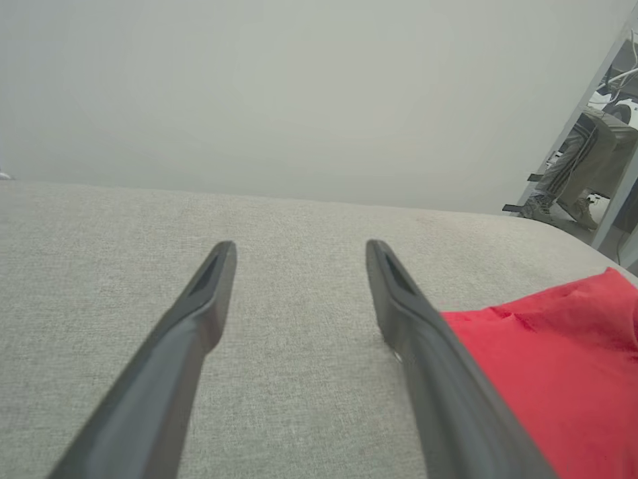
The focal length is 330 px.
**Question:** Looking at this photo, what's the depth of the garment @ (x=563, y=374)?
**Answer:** 267 mm.

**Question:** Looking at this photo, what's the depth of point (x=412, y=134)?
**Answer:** 713 mm.

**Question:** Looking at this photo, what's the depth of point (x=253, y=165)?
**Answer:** 661 mm.

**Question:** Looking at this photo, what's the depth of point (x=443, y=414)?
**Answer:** 64 mm.

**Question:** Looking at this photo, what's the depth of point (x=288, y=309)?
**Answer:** 271 mm.

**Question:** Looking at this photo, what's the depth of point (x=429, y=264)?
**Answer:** 388 mm.

